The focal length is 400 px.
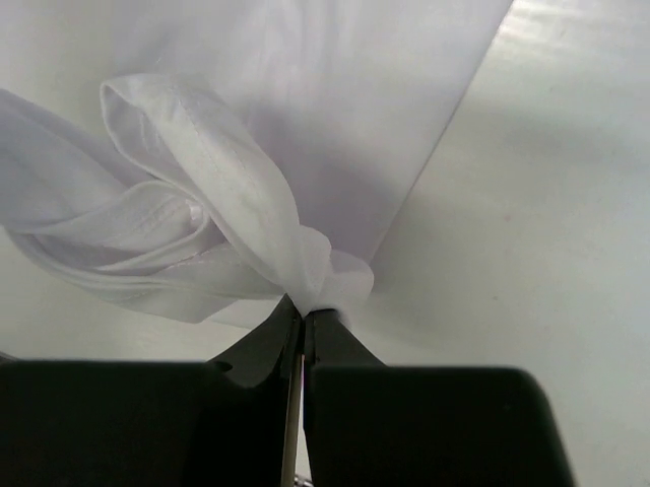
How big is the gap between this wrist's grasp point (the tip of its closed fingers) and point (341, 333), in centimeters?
5.5

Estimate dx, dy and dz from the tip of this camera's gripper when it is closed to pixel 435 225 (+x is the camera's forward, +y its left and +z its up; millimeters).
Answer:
(85, -71, 31)

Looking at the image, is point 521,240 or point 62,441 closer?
point 62,441

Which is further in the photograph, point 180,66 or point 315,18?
point 180,66

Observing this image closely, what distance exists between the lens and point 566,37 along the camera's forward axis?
0.588ft

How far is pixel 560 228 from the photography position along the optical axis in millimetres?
216

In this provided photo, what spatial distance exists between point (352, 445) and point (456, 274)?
0.748 feet

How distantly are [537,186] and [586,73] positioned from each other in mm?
56

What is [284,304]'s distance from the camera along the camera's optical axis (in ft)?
0.39

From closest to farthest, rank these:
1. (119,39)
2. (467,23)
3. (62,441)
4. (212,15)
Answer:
(62,441), (467,23), (212,15), (119,39)

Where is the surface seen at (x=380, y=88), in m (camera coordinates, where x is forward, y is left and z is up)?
(0.210, -0.029, 0.085)

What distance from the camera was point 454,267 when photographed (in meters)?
0.24

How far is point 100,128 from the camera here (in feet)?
0.88

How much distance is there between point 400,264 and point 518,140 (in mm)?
96

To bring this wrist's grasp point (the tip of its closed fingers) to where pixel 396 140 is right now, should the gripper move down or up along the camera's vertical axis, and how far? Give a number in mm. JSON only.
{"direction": "up", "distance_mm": 77}

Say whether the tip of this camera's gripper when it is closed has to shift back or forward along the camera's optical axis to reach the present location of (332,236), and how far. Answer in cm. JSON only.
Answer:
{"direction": "forward", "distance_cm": 10.7}

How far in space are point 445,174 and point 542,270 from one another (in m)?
0.08

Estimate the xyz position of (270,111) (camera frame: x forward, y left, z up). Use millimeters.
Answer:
(231, 32, 81)

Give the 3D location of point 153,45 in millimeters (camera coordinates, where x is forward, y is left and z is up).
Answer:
(233, 101, 121)

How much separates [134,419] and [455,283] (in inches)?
9.29

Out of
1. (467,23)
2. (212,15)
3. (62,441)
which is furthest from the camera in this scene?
(212,15)

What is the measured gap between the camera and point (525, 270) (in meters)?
0.23

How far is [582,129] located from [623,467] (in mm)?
237

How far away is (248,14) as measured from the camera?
21.1cm

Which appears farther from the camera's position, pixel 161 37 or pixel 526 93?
pixel 161 37

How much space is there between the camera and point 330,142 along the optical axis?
230 millimetres

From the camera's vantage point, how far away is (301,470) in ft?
0.25
